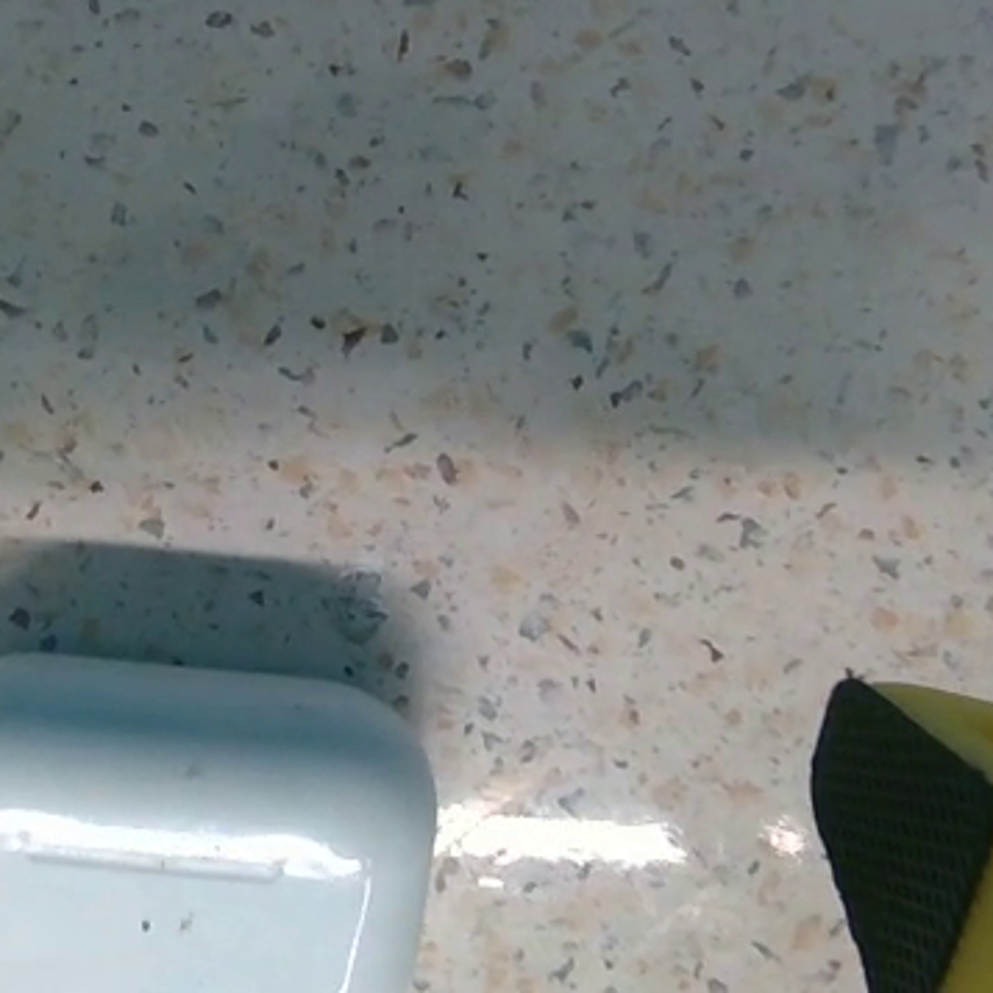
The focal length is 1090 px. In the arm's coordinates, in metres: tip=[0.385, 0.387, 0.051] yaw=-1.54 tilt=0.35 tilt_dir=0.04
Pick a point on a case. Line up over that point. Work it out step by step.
Case: pixel (165, 827)
Where the gripper would land: (364, 594)
Gap right in the image ≈ -0.021 m
Gap up in the image ≈ -0.018 m
Image right, in the arm's axes = (cos(yaw), sin(yaw)) = (cos(-1.54), sin(-1.54)) = (0.031, -1.000)
Image up, in the arm's axes = (-sin(yaw), cos(yaw)) = (1.000, 0.031)
Move = gap right · image right + gap up · image up = -0.021 · (0.031, -1.000) + (-0.018) · (1.000, 0.031) = (-0.019, 0.020) m
New position = tip + move = (0.385, 0.387) + (-0.019, 0.020) = (0.366, 0.407) m
Distance to move = √((-0.019)² + 0.020²) = 0.028 m
Lined up before moving (within 0.02 m)? 0.028 ≥ 0.02, so no
